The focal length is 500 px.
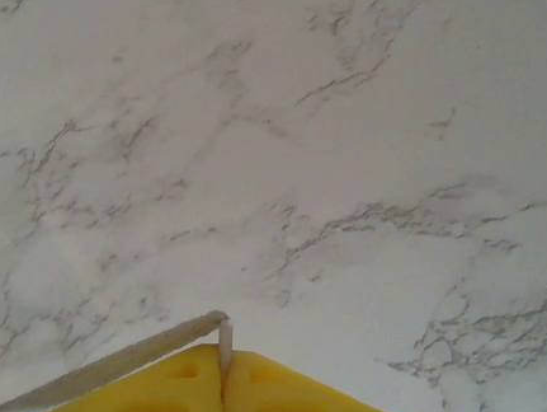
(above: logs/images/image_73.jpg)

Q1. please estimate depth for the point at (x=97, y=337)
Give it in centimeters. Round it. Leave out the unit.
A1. 20

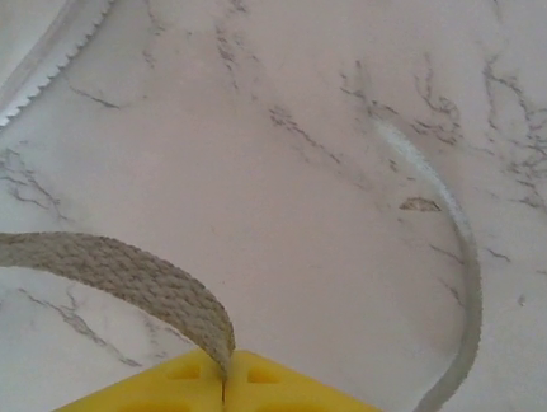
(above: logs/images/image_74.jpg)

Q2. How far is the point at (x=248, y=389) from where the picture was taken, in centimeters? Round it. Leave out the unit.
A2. 8

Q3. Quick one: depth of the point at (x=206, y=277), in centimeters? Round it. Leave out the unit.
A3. 17

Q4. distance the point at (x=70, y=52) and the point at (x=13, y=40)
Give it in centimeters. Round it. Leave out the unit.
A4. 4

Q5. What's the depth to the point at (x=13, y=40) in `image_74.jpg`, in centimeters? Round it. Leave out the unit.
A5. 13

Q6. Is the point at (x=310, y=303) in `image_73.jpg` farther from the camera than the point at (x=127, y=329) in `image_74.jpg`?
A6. yes

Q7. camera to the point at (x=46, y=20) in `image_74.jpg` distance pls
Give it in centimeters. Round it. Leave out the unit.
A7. 14

